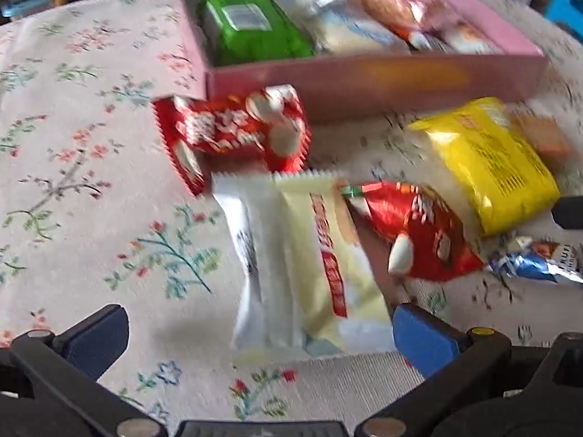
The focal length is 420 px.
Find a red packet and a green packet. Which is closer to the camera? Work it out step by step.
Red packet: pixel (262, 127), depth ≈ 18.9 cm
Green packet: pixel (243, 23), depth ≈ 22.4 cm
Compare the depths: 18.9 < 22.4
Closer: red packet
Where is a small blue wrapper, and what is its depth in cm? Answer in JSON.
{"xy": [530, 259], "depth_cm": 16.1}
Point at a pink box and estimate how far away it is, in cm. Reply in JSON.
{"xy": [349, 87], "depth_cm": 21.9}
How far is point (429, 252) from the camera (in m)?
0.161
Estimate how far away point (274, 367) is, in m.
0.149
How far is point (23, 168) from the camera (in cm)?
21.3
